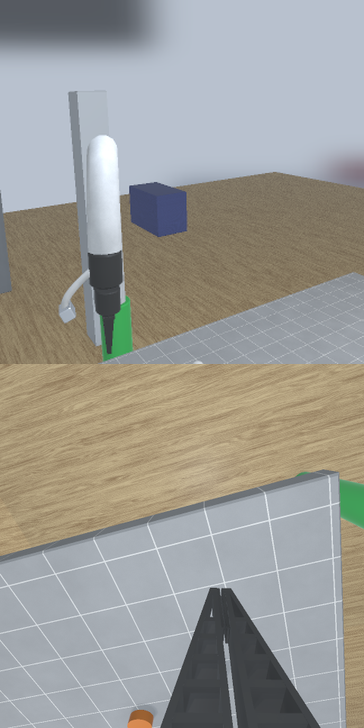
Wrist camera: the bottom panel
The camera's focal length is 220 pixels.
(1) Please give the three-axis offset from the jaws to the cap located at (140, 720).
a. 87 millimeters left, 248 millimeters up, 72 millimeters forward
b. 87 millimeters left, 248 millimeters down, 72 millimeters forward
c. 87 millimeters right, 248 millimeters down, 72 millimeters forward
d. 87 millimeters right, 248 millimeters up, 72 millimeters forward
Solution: b.
